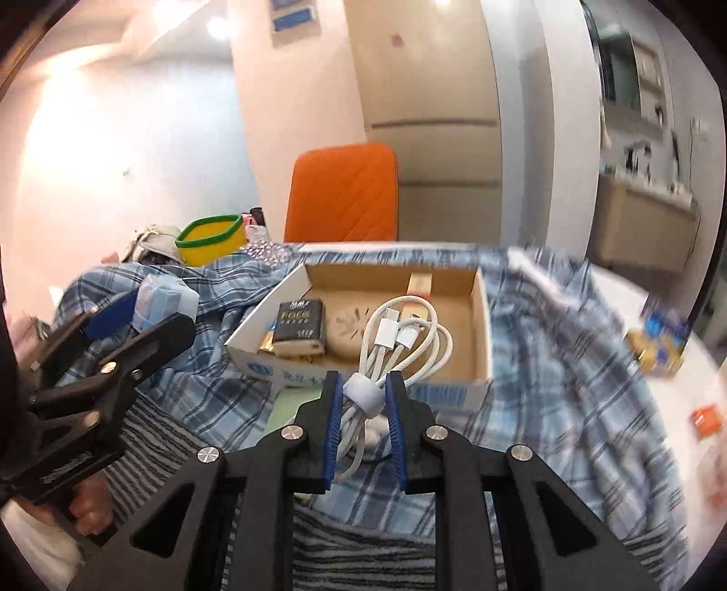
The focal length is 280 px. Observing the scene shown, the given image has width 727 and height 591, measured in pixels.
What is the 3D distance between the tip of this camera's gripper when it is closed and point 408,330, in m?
0.036

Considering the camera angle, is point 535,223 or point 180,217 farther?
point 180,217

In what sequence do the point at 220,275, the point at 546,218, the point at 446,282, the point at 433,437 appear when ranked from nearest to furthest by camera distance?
the point at 433,437, the point at 446,282, the point at 220,275, the point at 546,218

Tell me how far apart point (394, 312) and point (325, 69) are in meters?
1.680

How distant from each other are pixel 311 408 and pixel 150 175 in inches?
117.44

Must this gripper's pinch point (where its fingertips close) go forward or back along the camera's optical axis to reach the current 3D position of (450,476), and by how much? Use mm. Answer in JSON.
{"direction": "back", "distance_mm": 71}

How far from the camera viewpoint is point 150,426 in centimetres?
18.5

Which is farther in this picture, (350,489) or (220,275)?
(220,275)

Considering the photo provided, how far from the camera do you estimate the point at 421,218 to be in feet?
3.536

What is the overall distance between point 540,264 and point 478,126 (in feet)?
2.407

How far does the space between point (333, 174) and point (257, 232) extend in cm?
201.7

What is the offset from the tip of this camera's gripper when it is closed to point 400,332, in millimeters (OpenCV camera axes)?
(18, -23, 14)

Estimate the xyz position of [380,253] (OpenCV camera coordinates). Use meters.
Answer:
(0.029, -0.090, 0.470)

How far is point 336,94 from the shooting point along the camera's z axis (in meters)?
1.235

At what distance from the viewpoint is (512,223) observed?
1.443m

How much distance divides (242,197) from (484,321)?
3.528m

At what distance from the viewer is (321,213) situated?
734 millimetres

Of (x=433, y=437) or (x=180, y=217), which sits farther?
(x=180, y=217)

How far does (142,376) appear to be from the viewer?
3.39 inches

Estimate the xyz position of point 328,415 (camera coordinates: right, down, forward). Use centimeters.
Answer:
(-1.1, 3.6, 8.6)

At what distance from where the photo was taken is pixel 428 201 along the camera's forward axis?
1024 millimetres

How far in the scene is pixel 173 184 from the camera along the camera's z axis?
84.46 inches

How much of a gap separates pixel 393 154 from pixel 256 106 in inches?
55.51

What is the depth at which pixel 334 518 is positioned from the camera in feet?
0.491

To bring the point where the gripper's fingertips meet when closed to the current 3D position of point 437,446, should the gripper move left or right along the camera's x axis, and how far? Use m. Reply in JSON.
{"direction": "right", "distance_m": 0.020}

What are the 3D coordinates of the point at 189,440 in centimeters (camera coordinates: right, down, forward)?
(-13.8, 10.7, 17.2)

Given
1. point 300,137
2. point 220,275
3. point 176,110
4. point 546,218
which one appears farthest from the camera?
point 176,110
